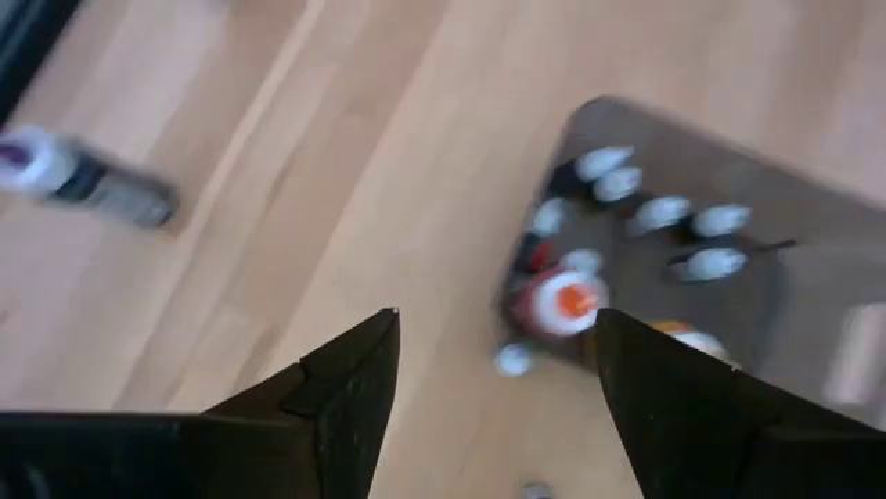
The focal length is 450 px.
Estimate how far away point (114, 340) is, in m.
0.29
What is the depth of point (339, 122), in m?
0.31
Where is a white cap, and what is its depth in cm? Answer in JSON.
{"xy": [607, 158], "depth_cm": 26.8}
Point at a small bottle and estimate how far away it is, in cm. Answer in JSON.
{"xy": [57, 172], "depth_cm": 21.8}
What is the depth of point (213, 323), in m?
0.29
